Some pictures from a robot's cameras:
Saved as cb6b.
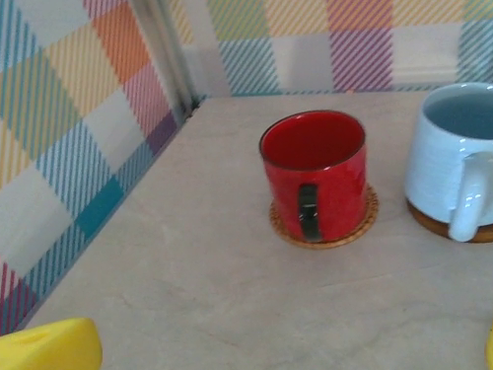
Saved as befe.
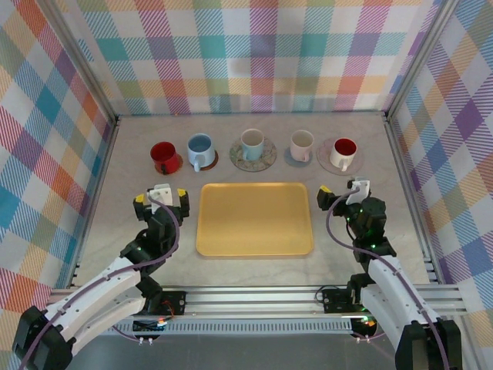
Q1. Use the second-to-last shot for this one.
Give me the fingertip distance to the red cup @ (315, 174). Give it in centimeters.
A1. 20.0cm

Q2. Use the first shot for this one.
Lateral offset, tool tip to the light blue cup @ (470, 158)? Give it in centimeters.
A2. right: 13.0cm

